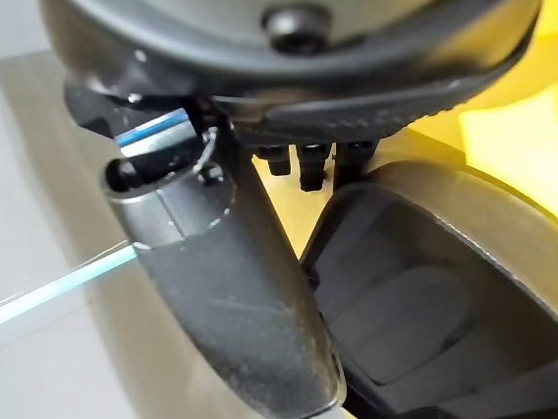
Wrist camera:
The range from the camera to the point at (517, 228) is 11.1 cm.
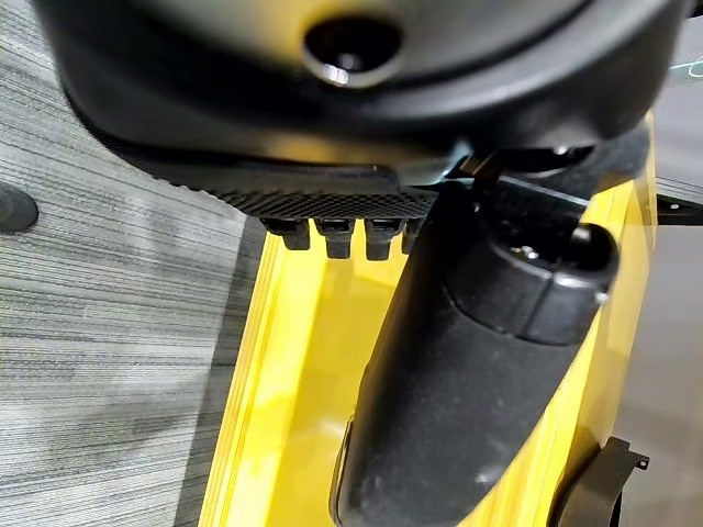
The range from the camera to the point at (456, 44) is 4.0 cm.
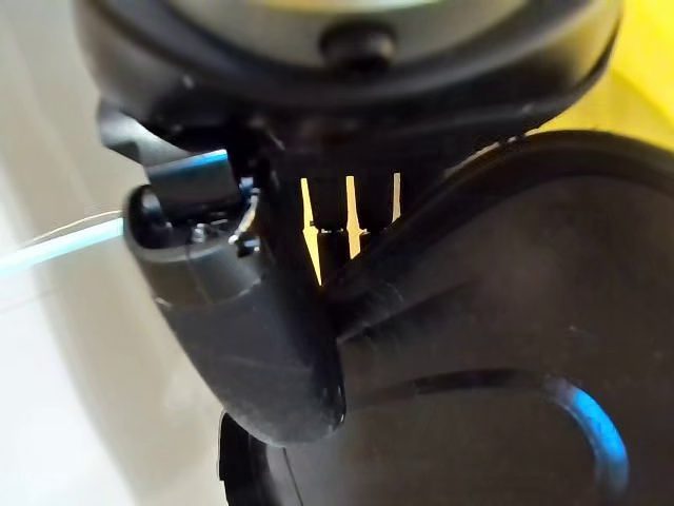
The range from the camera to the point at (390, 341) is 9.8 cm.
